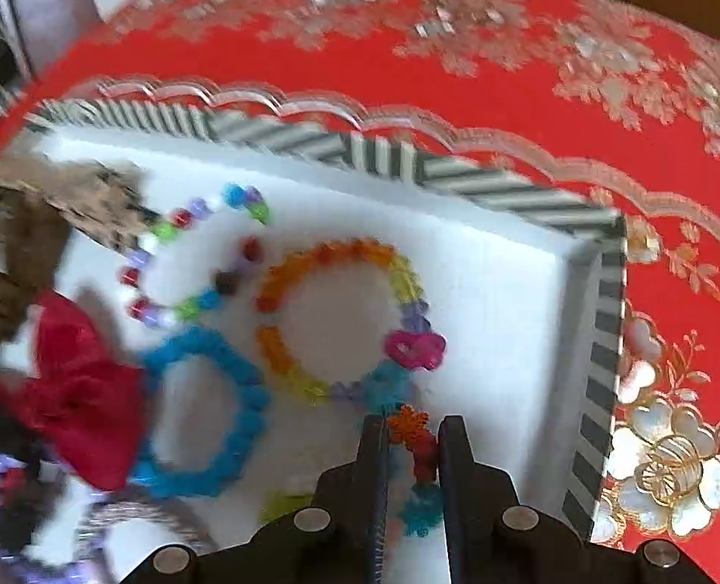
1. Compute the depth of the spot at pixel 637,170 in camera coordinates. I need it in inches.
8.1 inches
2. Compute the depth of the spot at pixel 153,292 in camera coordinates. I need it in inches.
7.3 inches
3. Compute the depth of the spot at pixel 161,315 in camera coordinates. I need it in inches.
7.0 inches
